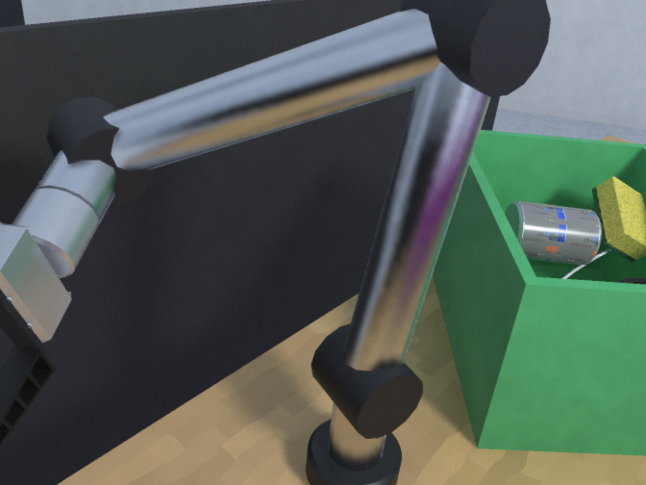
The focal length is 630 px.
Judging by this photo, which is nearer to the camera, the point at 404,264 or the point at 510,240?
the point at 404,264

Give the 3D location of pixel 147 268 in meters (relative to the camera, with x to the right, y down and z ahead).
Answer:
(-0.284, 0.041, 1.042)

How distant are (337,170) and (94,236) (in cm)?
55.7

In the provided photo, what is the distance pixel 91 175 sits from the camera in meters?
0.53

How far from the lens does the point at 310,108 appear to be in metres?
0.48

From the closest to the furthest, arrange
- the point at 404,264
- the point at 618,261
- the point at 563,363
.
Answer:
the point at 404,264 → the point at 563,363 → the point at 618,261

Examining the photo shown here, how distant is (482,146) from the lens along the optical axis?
0.92 meters

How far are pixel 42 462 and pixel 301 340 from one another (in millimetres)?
529

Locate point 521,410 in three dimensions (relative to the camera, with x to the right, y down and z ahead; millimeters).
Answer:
(209, 177, 656)

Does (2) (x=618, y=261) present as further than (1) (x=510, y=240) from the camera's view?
Yes

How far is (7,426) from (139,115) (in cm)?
25.5

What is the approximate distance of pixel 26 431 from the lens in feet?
3.25

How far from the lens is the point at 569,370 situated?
628mm

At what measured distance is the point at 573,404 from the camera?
652mm

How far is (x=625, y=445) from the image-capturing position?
68.4 centimetres

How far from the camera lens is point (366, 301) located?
52.7 cm

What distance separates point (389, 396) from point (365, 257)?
103.8 centimetres
